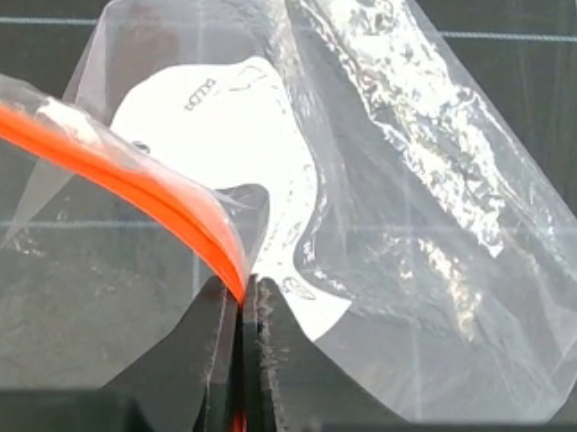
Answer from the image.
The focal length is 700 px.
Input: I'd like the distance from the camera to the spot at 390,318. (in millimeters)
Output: 327
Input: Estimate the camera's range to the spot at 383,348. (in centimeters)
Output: 32.3
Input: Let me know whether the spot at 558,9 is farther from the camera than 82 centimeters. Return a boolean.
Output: false
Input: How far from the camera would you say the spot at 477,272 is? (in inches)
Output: 13.2
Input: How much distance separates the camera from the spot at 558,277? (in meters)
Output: 0.343
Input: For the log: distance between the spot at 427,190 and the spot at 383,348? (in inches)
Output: 3.1
